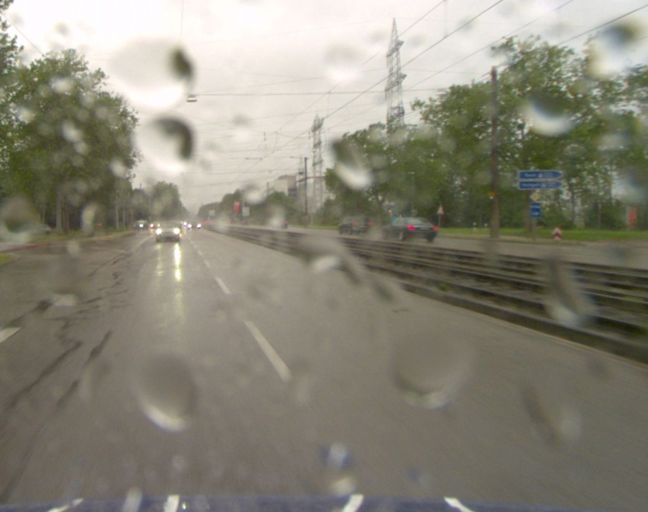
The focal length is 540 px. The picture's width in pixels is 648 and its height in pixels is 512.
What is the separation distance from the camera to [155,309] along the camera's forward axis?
31.5 ft

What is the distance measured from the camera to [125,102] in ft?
182

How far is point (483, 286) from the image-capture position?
45.1 feet

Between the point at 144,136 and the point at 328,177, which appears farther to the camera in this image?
the point at 328,177

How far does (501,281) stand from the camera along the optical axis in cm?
1438

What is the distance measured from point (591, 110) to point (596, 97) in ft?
3.23

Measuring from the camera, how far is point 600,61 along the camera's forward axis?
43.6m

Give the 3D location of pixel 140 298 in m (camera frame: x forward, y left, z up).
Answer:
(10.87, 3.90, -0.93)

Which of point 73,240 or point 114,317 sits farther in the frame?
point 73,240

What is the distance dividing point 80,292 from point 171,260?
921 centimetres

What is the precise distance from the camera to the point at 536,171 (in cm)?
3713

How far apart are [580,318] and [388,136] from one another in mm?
63920

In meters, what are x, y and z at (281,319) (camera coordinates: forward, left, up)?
(8.94, 0.79, -1.01)

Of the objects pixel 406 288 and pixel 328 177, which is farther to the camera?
pixel 328 177

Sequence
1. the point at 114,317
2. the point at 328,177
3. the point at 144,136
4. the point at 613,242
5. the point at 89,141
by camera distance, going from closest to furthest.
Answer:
the point at 114,317
the point at 613,242
the point at 89,141
the point at 144,136
the point at 328,177

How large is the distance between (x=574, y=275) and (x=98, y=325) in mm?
12401

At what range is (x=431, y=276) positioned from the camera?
16188 mm

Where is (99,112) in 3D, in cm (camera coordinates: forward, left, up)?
(4241, 1911, 1220)

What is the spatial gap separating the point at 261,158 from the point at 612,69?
25.9 metres

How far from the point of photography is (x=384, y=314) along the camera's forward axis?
971cm

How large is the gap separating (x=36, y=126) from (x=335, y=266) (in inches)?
1509

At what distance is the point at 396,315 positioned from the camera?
974 centimetres

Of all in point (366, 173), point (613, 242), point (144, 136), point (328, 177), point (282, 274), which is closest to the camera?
point (282, 274)
